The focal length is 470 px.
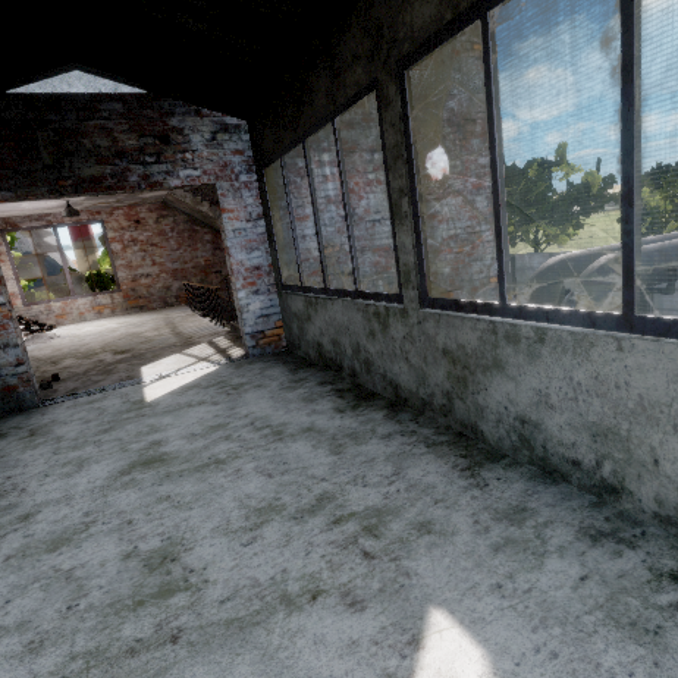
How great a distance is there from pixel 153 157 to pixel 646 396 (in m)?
5.49

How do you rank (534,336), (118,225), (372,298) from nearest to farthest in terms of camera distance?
(534,336) → (372,298) → (118,225)

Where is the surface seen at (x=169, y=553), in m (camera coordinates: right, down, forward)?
(-0.81, 1.03, 2.27)

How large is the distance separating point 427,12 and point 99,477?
11.5 feet

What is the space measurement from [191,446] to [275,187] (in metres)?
3.78

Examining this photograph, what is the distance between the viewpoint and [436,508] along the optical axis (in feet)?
7.48

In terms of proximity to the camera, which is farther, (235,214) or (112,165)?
(235,214)

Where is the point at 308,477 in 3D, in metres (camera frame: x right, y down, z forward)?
(-0.17, 0.83, 2.80)

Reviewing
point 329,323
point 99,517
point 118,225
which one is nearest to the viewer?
point 99,517

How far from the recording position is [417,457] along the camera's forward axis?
9.30 ft

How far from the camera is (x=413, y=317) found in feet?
10.9

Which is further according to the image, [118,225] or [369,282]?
[118,225]

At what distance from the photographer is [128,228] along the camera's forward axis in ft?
48.5

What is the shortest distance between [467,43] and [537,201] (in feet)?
78.2

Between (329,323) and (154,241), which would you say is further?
(154,241)

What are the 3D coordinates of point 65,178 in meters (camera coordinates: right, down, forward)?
(-2.91, -1.71, 5.22)

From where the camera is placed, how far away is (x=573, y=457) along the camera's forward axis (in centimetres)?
224

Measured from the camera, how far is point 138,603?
6.45 feet

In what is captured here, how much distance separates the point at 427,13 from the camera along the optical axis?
100 inches

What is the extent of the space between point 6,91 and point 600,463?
242 inches

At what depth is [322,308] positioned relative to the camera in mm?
4922

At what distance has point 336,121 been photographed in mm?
3813

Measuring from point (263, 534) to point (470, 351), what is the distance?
155cm
